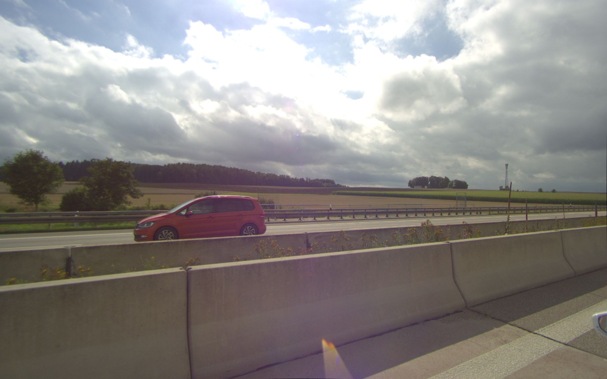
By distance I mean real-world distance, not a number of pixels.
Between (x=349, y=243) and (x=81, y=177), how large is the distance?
3658 centimetres

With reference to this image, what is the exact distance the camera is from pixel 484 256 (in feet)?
15.8

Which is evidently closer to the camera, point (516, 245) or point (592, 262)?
point (516, 245)

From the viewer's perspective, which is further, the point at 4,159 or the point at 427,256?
the point at 4,159

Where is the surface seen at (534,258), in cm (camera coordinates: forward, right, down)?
(556, 408, 114)

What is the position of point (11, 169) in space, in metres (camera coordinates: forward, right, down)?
(34.99, -33.10, -2.44)

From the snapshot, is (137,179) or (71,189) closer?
(137,179)

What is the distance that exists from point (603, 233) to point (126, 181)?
129 ft

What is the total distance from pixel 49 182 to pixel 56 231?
30.1 m

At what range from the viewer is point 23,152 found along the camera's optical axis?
36161mm

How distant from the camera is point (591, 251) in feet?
22.6

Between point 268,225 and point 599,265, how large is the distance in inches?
362

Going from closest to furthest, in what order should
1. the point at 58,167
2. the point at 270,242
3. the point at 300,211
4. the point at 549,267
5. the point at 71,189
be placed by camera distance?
the point at 270,242
the point at 549,267
the point at 300,211
the point at 58,167
the point at 71,189

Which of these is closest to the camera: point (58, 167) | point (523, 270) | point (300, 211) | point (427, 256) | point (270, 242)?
point (427, 256)

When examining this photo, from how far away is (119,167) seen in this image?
3658cm

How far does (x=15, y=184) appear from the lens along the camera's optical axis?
35.5 meters

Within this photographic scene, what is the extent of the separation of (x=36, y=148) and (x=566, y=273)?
1873 inches

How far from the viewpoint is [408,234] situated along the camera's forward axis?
21.0 ft

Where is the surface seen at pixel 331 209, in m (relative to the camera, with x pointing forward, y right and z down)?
(25.51, 2.12, 1.43)

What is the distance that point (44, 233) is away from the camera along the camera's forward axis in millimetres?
13872

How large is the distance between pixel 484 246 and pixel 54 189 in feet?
150

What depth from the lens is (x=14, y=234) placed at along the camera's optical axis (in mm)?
13590

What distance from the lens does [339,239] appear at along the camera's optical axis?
19.7ft
